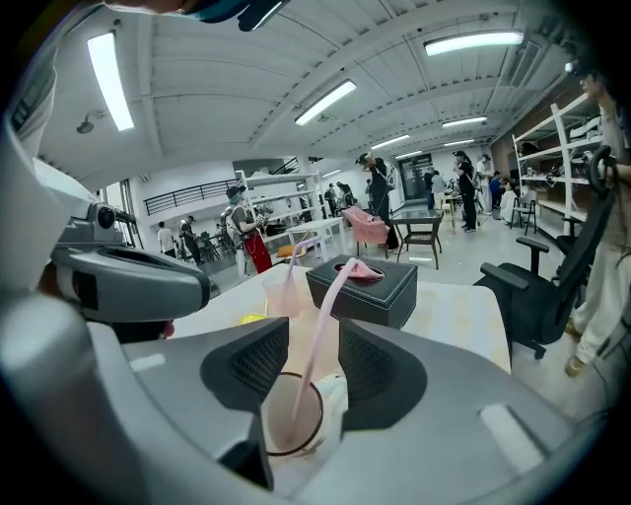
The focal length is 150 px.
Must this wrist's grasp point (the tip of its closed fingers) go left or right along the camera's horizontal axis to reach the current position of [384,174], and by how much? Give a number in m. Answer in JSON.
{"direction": "right", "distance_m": 1.093}

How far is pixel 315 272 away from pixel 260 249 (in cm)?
180.3

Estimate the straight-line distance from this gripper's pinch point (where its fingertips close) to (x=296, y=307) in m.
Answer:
0.262

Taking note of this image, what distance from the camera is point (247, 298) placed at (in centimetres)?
50.1

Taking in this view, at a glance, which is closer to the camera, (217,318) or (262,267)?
(217,318)

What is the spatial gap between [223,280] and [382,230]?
3.351m

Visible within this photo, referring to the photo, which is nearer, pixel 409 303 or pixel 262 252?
pixel 409 303

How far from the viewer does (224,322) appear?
389 mm

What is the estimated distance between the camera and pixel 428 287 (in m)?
0.308

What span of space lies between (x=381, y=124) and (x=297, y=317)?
504.2 cm

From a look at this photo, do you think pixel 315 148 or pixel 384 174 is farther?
pixel 315 148

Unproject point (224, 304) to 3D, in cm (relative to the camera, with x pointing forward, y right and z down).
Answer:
(48.5, -33.2, 20.2)

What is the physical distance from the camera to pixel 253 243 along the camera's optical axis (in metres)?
1.921

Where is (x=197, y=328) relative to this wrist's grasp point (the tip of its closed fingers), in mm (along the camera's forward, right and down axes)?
(262, -362, 198)

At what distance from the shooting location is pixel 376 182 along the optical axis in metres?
2.187

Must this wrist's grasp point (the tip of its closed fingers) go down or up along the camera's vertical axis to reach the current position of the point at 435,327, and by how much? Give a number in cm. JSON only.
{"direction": "down", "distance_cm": 8.7}

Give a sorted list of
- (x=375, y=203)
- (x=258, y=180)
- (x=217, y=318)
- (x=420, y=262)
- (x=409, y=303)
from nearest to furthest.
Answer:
1. (x=409, y=303)
2. (x=217, y=318)
3. (x=420, y=262)
4. (x=375, y=203)
5. (x=258, y=180)

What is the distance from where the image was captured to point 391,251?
7.894 feet

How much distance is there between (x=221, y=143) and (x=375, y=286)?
4015 mm

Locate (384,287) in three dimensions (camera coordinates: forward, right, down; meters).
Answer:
(0.218, 0.108, 0.060)

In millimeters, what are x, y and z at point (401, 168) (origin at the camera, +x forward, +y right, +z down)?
(4867, 3338, -3119)

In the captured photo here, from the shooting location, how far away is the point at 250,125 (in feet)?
7.679

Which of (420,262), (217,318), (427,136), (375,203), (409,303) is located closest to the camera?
(409,303)

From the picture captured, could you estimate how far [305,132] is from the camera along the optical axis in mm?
3223

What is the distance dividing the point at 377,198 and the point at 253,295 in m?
2.383

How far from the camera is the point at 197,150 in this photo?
7.674 ft

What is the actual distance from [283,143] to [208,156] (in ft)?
6.453
